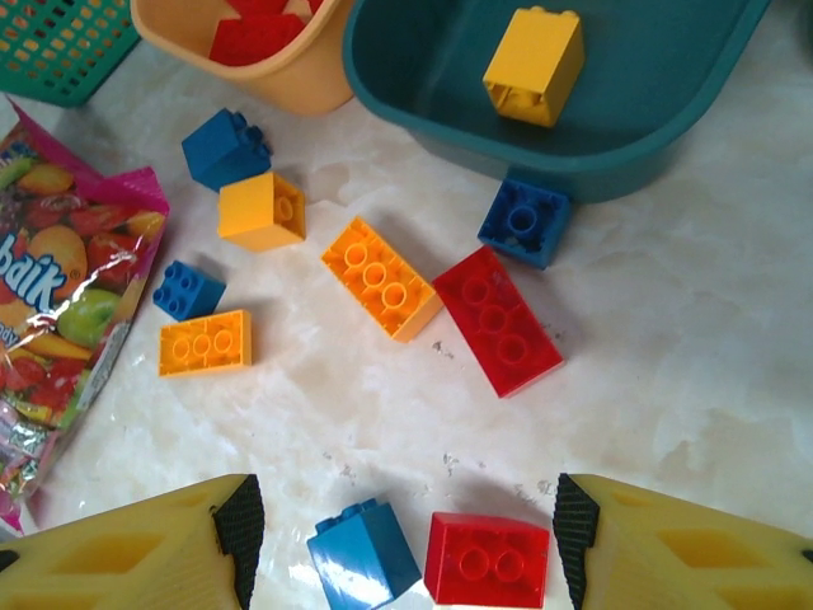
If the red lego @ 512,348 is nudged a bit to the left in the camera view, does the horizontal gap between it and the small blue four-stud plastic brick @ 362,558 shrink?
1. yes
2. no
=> 1
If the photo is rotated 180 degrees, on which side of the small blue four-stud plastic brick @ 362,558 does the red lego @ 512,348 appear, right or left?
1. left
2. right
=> 1
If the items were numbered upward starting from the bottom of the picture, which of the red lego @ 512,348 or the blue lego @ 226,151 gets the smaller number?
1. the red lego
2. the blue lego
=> 1
